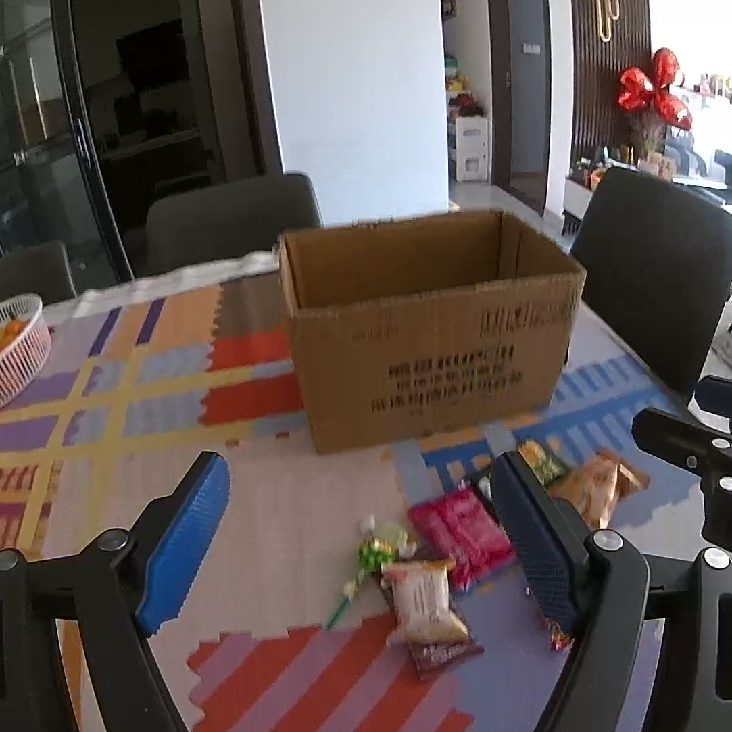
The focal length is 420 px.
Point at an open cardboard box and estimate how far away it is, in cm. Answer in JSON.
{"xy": [426, 328], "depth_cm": 28.3}
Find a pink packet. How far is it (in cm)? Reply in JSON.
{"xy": [459, 530], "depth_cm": 27.0}
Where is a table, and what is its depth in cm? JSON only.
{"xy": [195, 520], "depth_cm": 8.8}
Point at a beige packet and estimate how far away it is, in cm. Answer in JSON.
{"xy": [422, 592], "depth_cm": 22.1}
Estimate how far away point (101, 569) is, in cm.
6.1
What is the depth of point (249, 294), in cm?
60.3
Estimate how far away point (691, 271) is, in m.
0.566
